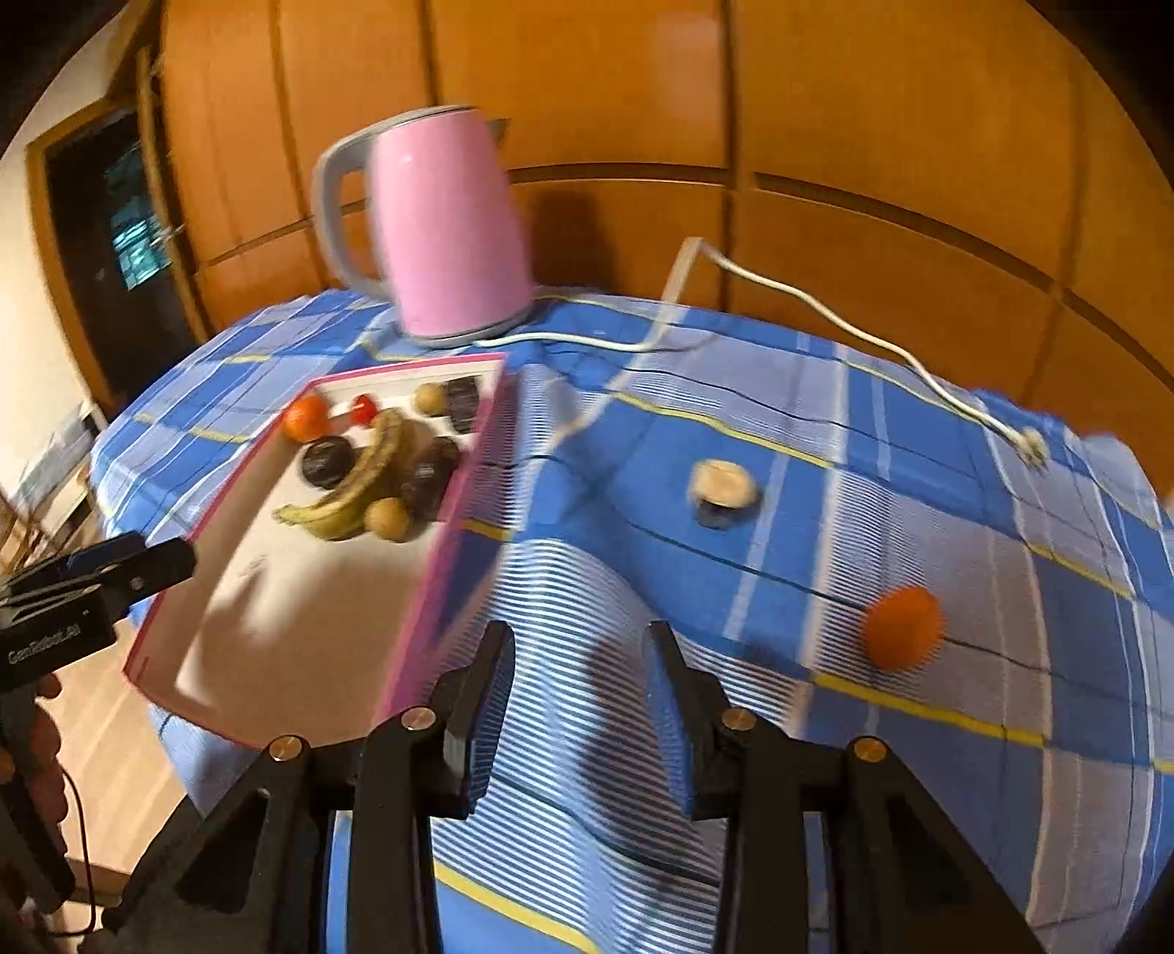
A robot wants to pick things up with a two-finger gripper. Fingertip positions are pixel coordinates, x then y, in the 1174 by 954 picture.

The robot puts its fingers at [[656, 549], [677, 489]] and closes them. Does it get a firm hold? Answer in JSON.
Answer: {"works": false, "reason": "slips"}

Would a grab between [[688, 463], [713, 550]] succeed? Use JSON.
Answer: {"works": true}

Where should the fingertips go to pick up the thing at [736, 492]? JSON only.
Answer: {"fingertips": [[675, 490], [762, 514]]}

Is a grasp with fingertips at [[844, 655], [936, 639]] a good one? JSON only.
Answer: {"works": true}

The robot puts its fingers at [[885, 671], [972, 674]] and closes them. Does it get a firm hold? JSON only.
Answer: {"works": false, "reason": "finger_hits_object"}

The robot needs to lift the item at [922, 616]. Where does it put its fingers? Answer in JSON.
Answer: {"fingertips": [[854, 597], [927, 684]]}

